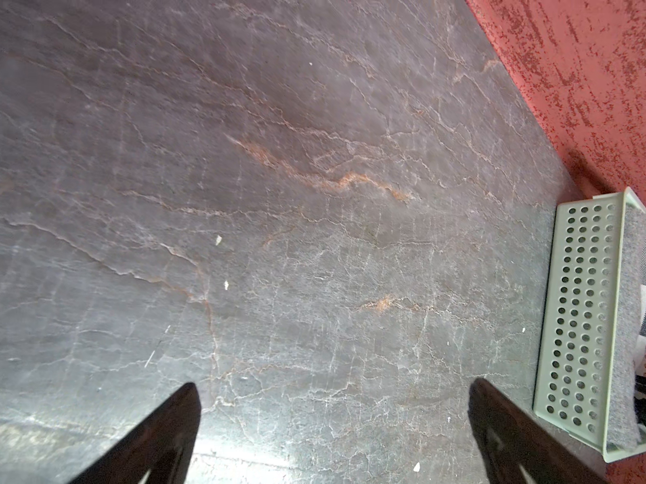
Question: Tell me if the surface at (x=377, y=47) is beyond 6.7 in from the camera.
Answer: Yes

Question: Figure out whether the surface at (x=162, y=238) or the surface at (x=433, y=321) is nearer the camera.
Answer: The surface at (x=162, y=238)

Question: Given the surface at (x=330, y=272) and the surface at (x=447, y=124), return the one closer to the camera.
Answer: The surface at (x=330, y=272)

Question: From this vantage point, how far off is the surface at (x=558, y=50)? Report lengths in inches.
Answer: 13.2 in

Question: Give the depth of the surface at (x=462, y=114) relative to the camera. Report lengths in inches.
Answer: 12.3 in

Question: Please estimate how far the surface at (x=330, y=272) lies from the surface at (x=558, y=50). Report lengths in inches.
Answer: 16.1 in

